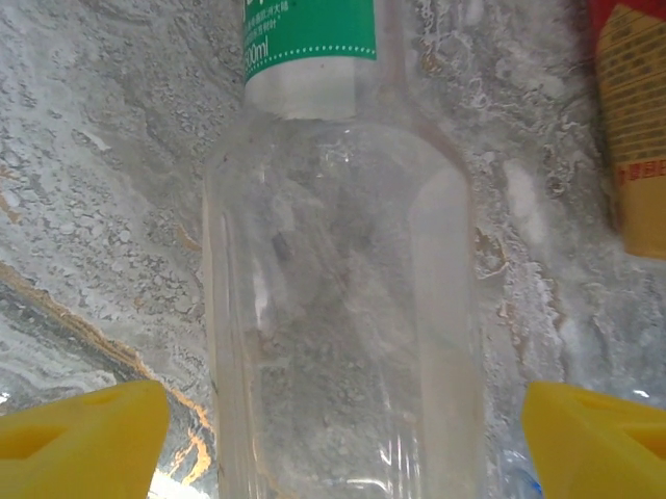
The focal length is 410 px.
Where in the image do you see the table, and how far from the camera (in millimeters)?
[104,156], 122 millimeters

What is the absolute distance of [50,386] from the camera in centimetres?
12.4

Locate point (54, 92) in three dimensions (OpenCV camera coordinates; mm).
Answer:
(-83, -46, 118)

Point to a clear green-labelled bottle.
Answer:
(338, 312)

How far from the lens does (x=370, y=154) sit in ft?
0.453

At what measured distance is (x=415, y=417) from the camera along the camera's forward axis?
0.490 feet

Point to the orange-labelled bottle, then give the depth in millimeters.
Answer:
(630,125), 131 millimeters

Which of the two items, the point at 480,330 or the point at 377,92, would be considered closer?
the point at 377,92

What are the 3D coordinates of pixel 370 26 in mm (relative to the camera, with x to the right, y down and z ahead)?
(7, -49, 88)

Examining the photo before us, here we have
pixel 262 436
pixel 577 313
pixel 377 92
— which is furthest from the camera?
pixel 577 313

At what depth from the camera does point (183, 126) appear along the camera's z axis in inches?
4.95

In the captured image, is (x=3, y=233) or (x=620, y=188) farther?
(x=620, y=188)

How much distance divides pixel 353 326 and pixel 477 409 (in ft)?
0.196

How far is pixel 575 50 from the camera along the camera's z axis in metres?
0.151

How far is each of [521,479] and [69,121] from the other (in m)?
0.205

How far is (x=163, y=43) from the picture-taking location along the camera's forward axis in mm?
123

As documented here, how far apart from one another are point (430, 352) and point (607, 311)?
77 mm

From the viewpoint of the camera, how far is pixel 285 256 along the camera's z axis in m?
0.135

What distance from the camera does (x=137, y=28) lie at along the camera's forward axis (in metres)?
0.121
